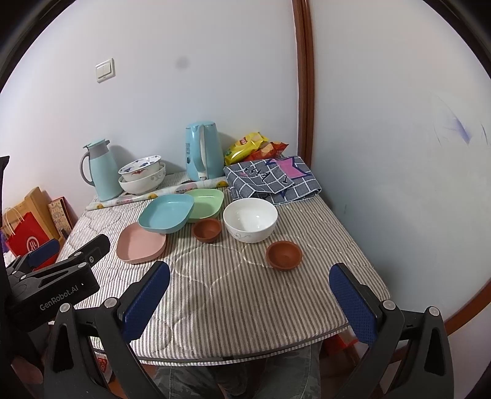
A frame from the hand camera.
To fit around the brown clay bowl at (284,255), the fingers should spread 2.9 inches.
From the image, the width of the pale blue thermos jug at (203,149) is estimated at 5.0 inches.
